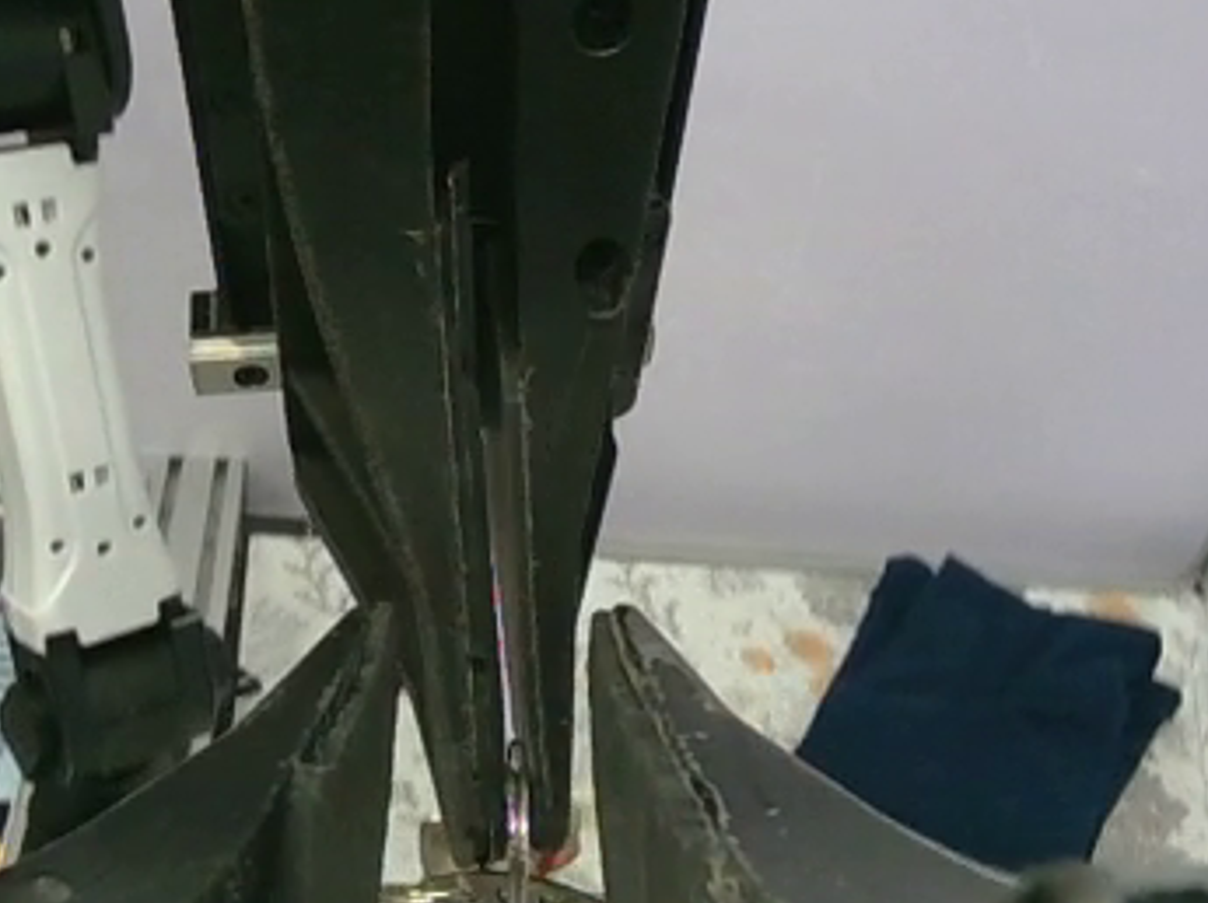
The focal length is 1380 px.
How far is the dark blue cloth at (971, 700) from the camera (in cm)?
76.0
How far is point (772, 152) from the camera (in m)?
0.814
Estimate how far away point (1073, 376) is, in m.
0.923
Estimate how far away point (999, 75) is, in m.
0.796
